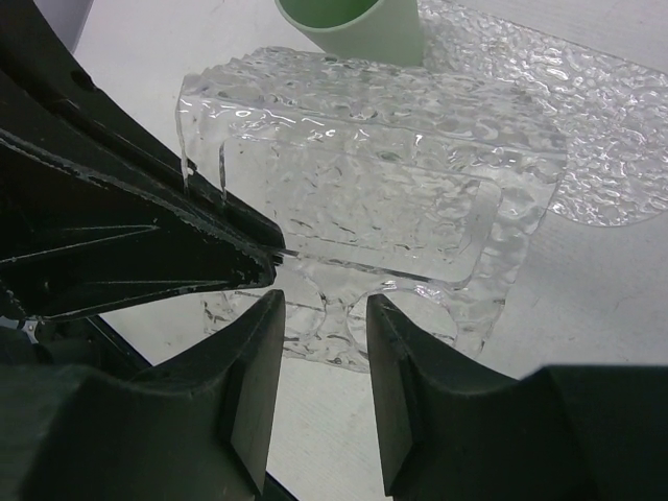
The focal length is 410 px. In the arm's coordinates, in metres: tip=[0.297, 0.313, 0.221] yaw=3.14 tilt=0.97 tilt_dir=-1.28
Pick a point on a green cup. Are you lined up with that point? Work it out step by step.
Green cup: pixel (355, 25)
Going straight down, the gripper lands at: (323, 300)
Gap right in the picture ≈ -0.018 m (measured parallel to the ground, though from here the point appears right of the landing spot)
Gap up in the picture ≈ 0.153 m
Picture right, in the arm's axes = (cos(yaw), sin(yaw)) = (cos(3.14), sin(3.14)) = (-1.000, 0.002)
Picture up, in the arm's axes = (-sin(yaw), cos(yaw)) = (-0.002, -1.000)
Move = gap right · picture right + gap up · picture up = -0.018 · (-1.000, 0.002) + 0.153 · (-0.002, -1.000) = (0.018, -0.153) m
Target = tip + move = (0.297, 0.313) + (0.018, -0.153) = (0.315, 0.160) m
Distance to move = √(0.018² + (-0.153)²) = 0.154 m
Lined up (within 0.02 m)? 0.154 ≥ 0.02, so no
